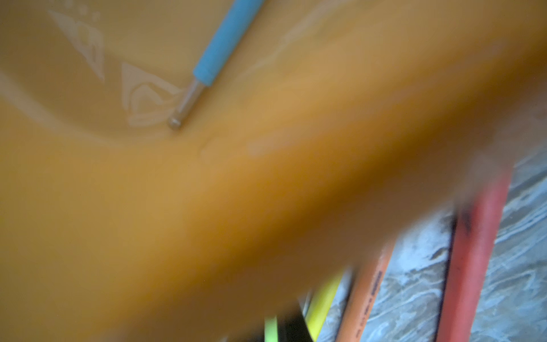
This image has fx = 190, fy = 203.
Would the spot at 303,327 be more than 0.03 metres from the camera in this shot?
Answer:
Yes
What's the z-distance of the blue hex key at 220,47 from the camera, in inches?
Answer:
About 2.5 inches
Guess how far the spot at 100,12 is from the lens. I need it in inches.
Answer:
About 2.3 inches
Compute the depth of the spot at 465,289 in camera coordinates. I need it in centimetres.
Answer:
About 10.1 centimetres
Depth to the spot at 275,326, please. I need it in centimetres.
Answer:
About 7.4 centimetres
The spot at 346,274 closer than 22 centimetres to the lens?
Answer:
Yes
